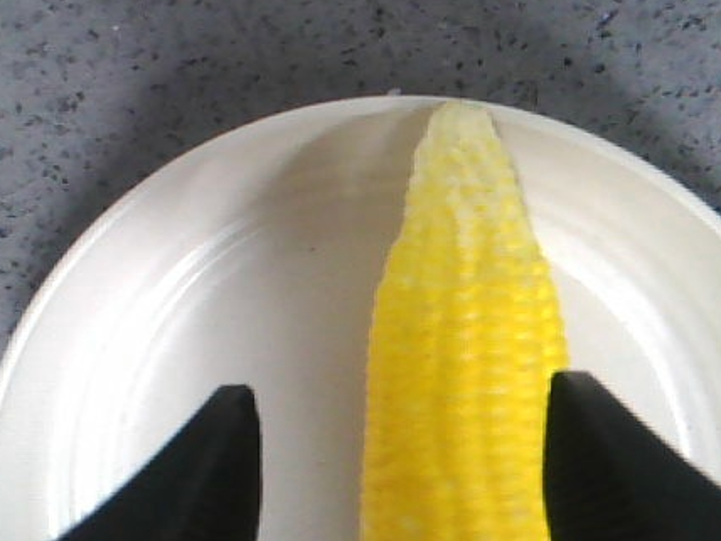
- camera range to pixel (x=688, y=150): 19.3 cm
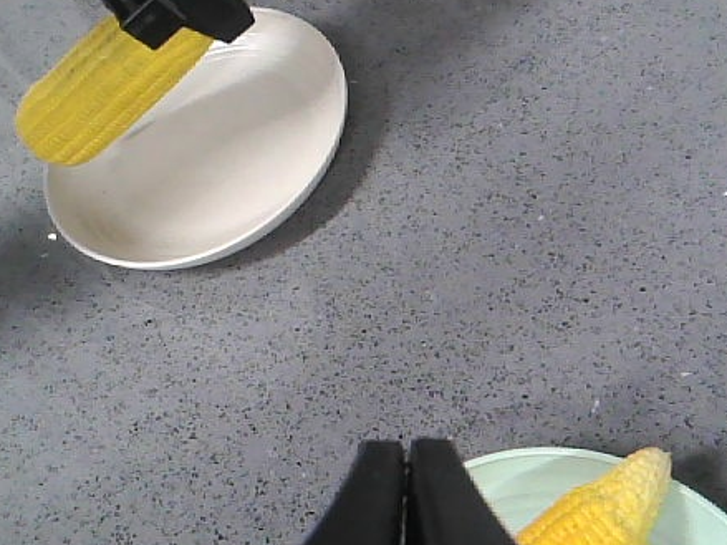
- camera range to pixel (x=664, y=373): 36.2 cm
